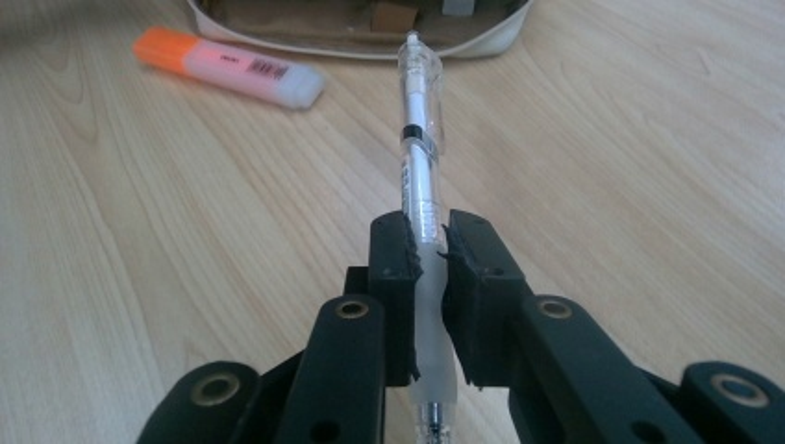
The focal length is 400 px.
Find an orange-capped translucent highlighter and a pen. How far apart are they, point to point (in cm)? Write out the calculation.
Orange-capped translucent highlighter: pixel (284, 82), depth: about 21.2 cm
Pen: pixel (434, 389), depth: about 8.4 cm
Difference across the image: about 12.7 cm
Depth difference = 21.2 - 8.4 = 12.8 cm
Total distance = sqrt(difference across the image^2 + depth difference^2) = sqrt(12.7^2 + 12.8^2) = 18.0 cm
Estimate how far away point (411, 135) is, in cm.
10.8
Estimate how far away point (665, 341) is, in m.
0.146
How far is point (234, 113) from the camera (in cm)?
22.3
